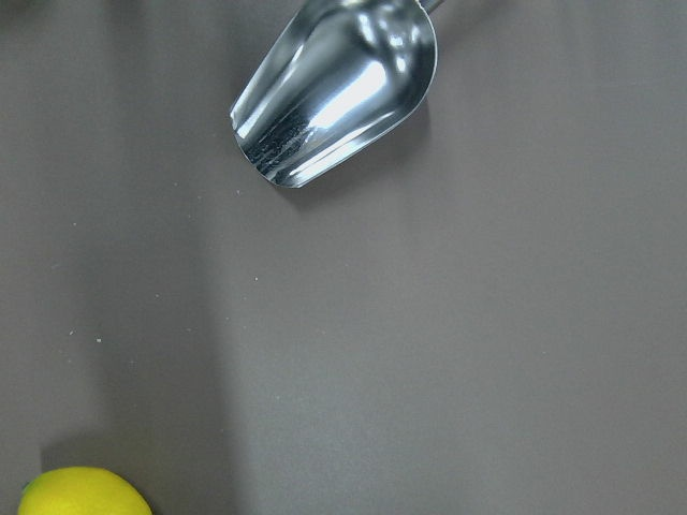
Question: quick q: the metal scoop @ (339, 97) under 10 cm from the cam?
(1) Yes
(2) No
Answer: (2) No

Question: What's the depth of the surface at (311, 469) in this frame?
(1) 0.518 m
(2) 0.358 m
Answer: (2) 0.358 m

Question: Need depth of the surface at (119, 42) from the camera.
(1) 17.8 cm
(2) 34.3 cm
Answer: (2) 34.3 cm

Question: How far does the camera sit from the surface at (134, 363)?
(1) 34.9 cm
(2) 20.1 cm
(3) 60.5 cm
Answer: (1) 34.9 cm

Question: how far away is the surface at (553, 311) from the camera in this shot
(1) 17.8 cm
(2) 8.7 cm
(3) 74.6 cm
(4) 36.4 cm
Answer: (4) 36.4 cm

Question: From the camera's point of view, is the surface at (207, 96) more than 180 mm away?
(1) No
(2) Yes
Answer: (2) Yes

